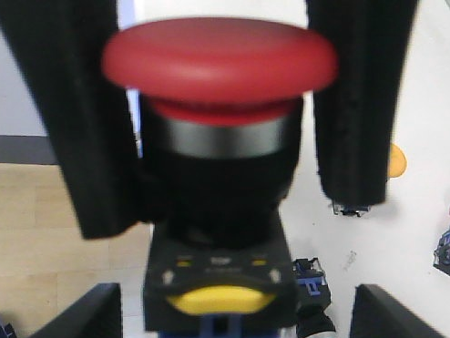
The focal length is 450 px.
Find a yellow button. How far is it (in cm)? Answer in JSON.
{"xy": [212, 300], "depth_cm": 9.3}
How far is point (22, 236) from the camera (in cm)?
114.3
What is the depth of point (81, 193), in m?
0.083
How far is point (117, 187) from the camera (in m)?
0.086
